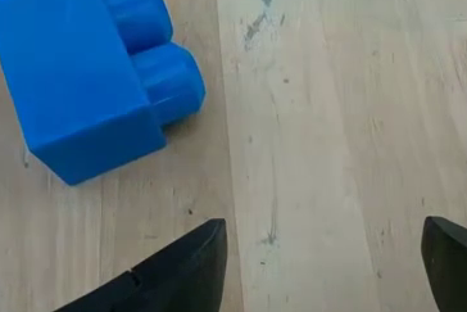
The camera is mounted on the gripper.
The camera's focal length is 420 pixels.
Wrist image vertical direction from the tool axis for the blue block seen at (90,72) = Up.
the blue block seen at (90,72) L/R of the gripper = Left.
